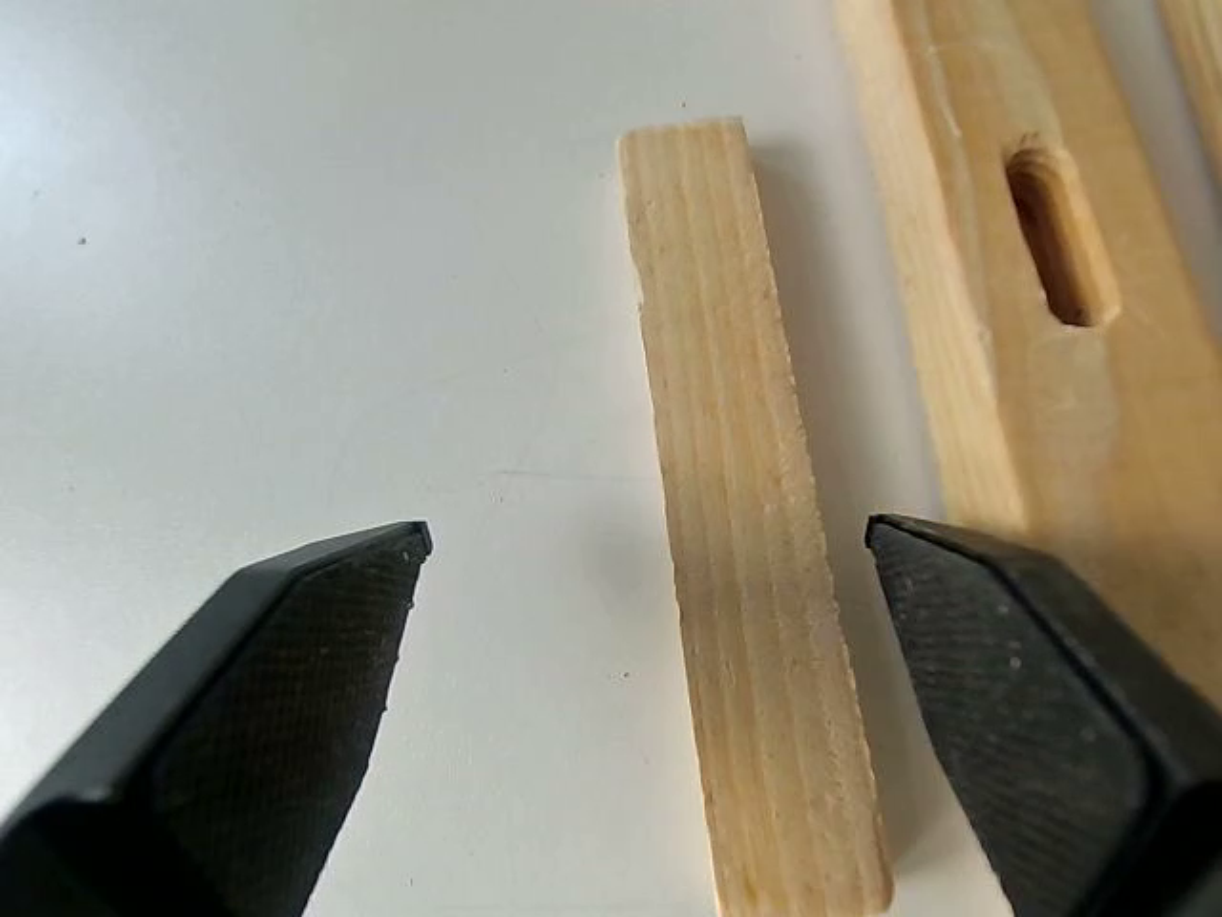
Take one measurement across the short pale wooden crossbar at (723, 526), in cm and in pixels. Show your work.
True span ≈ 2.8 cm
Endpoints: (669, 534), (820, 513)
Span in the image = √((820 - 669)² + (534 - 513)²) = 152 px
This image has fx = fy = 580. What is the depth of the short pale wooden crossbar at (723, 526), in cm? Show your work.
Distance from the camera = focal length · true span / span in the image = 580 · 2.8 / 152 = 10.7 cm
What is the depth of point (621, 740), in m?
0.11
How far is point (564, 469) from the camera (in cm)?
12.6
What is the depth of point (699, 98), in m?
0.14
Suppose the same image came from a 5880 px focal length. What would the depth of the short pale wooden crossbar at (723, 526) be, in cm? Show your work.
Distance from the camera = focal length · true span / span in the image = 5880 · 2.8 / 152 = 108.3 cm
